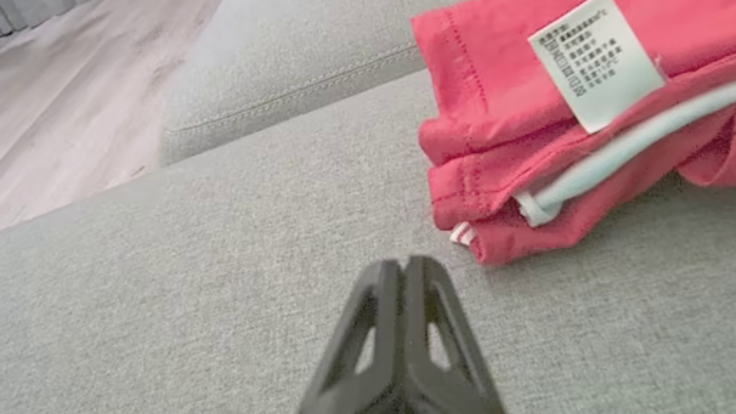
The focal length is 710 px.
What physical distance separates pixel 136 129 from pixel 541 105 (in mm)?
1640

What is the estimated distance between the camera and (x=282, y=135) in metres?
0.40

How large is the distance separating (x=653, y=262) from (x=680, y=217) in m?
0.02

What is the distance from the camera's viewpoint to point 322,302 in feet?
0.80

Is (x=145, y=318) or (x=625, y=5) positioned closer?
(x=625, y=5)

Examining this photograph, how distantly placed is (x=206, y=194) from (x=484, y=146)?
0.612 feet

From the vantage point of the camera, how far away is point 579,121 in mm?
202

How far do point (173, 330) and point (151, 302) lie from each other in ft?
0.09

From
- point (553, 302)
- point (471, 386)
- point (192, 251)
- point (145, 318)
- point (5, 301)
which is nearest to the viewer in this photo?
point (471, 386)

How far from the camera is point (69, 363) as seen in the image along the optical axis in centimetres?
27.4

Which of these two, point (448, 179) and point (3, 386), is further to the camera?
point (3, 386)

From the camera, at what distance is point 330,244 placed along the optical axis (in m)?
0.27

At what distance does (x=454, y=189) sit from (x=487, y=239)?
18mm

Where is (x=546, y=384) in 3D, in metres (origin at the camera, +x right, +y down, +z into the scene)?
(0.047, 0.047, 0.184)

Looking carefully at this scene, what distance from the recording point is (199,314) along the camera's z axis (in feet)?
0.87

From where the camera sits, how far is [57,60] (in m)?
2.75

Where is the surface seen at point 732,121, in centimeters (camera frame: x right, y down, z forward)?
(10.3, -2.4, 19.5)

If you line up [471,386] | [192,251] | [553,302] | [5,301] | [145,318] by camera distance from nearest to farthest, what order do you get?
[471,386]
[553,302]
[145,318]
[192,251]
[5,301]

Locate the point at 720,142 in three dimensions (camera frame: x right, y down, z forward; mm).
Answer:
(103, -19, 201)

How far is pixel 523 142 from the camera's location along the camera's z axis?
21.8cm

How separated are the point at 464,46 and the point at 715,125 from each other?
0.11 m

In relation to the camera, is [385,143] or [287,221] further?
[385,143]

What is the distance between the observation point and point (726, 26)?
0.20m
